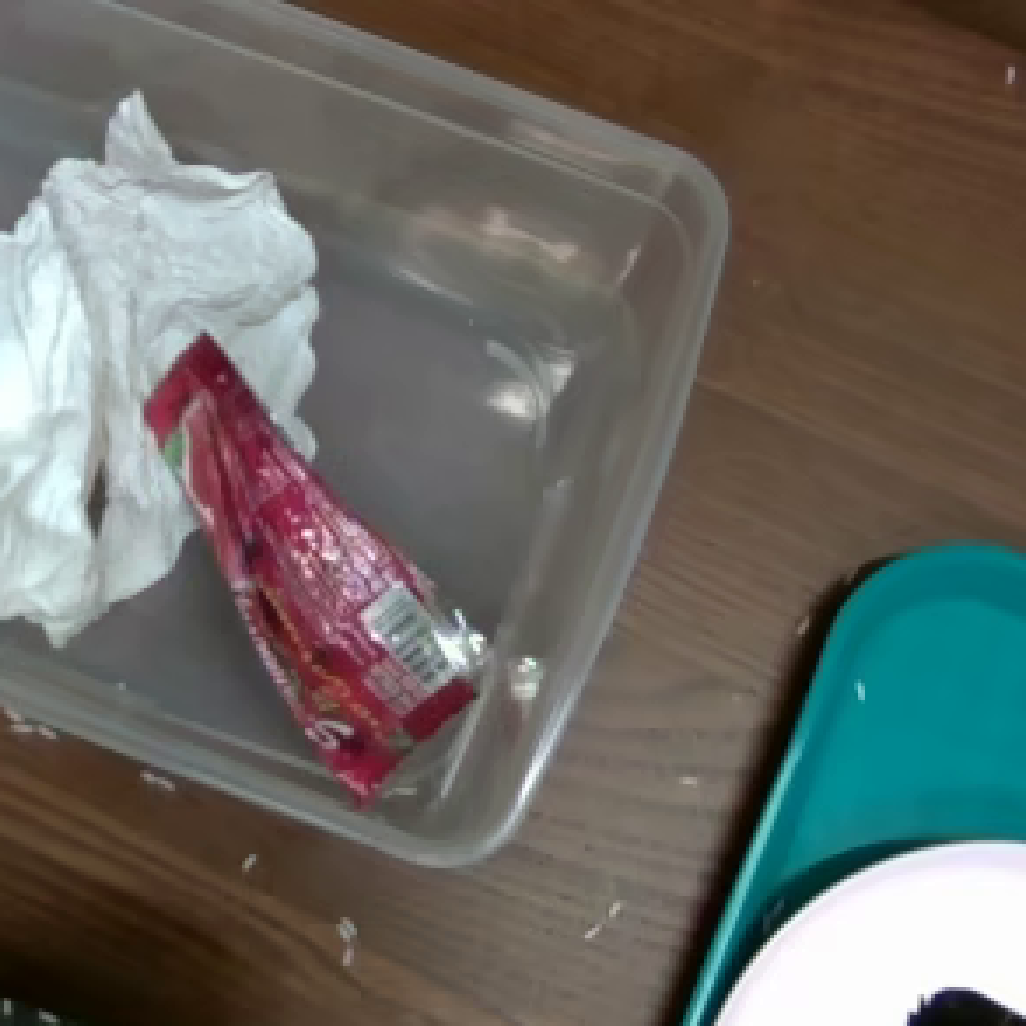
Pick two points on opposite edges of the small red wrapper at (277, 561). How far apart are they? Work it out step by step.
Physical size ≈ 12.9 cm
Edge pixels: (144, 412), (431, 733)
Size in pixels = √((431 - 144)² + (733 - 412)²) = 431 px
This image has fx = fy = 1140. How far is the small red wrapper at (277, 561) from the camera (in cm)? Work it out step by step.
Depth = focal length × physical size / size in pixels = 1140 × 12.9 / 431 = 34.1 cm
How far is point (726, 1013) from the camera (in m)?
0.335
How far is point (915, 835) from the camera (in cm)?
35.5
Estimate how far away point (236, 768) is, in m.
0.350
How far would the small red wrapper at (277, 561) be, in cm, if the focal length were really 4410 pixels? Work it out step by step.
Depth = focal length × physical size / size in pixels = 4410 × 12.9 / 431 = 132.0 cm
